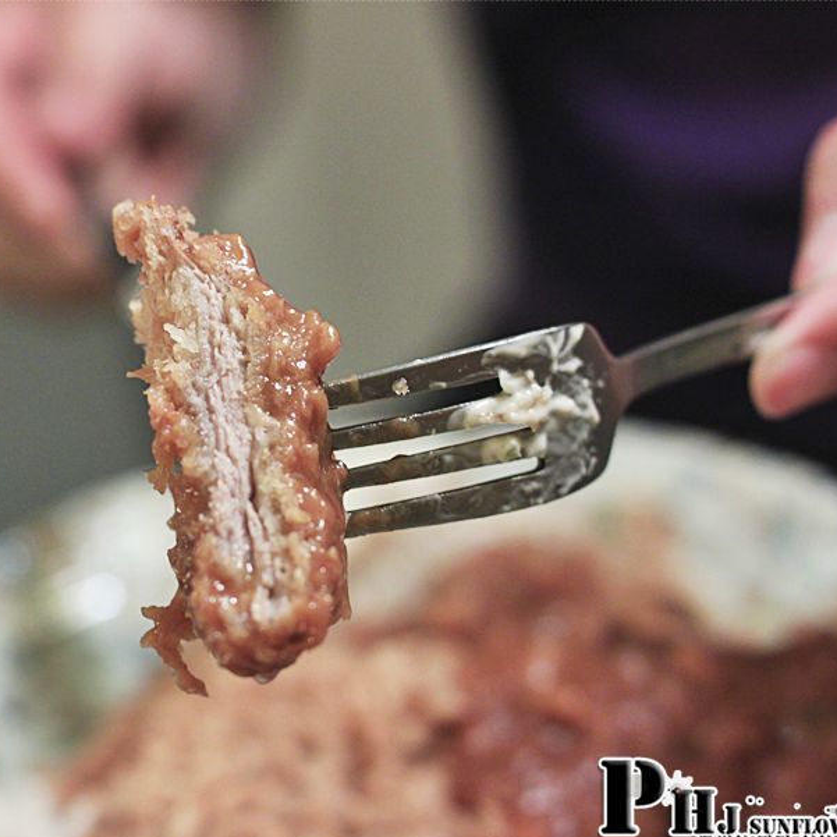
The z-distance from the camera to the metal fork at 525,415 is 9 in.
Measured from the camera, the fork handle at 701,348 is 10 in away.
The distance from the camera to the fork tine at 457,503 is 9 in.
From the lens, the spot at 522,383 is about 9 in away.
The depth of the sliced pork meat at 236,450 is 8 in.
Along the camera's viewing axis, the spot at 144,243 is 9 in out.
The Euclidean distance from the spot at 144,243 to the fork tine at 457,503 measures 2 in.
